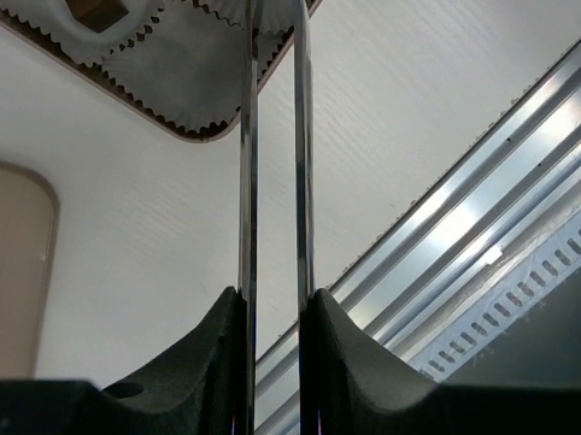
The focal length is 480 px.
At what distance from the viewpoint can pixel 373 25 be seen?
265mm

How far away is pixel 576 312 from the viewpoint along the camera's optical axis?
0.36 m

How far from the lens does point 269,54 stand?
23.9 centimetres

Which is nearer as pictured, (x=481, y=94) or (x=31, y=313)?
(x=481, y=94)

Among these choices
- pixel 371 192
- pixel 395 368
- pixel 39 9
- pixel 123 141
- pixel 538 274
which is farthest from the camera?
pixel 538 274

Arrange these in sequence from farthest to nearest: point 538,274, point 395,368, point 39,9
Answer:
point 538,274
point 39,9
point 395,368

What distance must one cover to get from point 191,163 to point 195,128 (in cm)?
4.8

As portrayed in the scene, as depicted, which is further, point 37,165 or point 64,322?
point 64,322

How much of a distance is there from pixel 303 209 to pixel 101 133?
0.13m

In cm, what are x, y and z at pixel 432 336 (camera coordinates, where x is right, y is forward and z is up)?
(10.7, 35.3, -9.0)

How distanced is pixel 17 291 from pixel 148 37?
0.19 m

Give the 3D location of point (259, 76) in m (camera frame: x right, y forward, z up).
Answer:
(-0.016, 0.244, 0.071)

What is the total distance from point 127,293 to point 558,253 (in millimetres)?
303

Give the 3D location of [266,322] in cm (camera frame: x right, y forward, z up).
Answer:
(-1.7, 33.4, -7.5)

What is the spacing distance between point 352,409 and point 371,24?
0.816 ft

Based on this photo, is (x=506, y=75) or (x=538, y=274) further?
(x=538, y=274)

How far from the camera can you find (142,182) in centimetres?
28.5

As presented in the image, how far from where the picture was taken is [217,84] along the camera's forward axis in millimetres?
248

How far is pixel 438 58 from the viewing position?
0.904 ft

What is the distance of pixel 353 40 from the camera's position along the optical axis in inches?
10.51

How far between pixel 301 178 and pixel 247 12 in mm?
103

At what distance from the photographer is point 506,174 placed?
0.31 metres

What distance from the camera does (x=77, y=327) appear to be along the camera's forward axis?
320 millimetres
